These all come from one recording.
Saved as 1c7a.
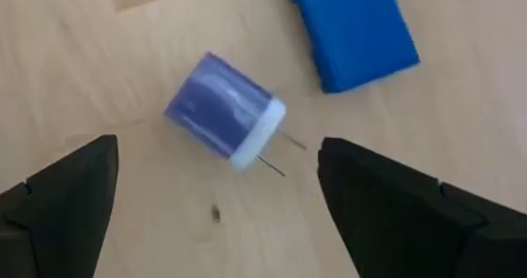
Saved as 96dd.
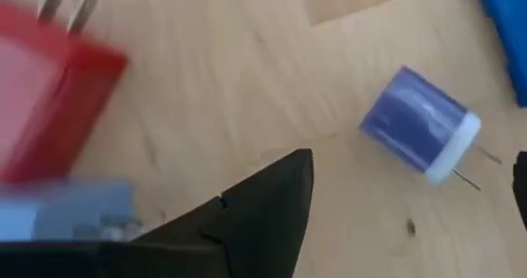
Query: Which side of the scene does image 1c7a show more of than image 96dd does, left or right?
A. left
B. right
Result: B
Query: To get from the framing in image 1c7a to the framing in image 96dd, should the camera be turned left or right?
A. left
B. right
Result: A
